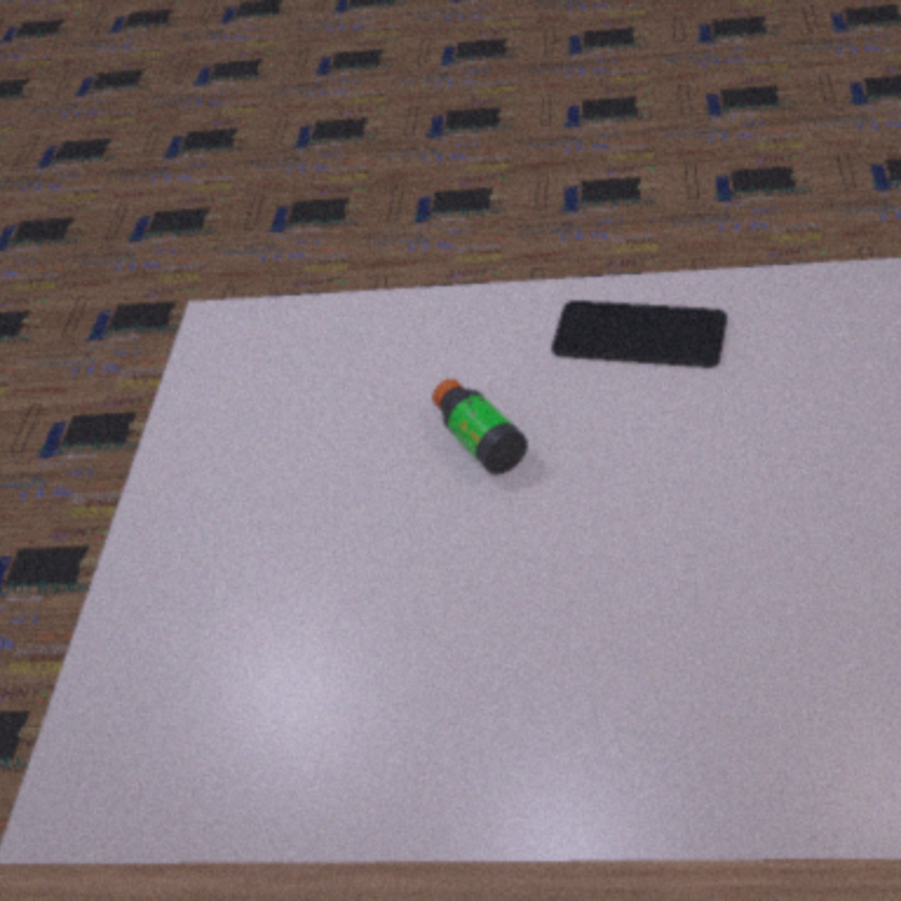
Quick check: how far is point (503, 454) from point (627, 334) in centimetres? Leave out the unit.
19.3

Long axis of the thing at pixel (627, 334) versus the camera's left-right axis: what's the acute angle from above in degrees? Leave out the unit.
15

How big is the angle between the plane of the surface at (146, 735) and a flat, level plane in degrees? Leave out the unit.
0

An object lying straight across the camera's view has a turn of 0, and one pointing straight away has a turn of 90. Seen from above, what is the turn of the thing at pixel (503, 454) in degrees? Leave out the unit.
58

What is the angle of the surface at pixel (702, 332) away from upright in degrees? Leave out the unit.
90

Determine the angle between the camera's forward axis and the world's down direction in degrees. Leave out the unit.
44

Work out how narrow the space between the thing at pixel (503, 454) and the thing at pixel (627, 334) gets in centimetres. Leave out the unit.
9.6

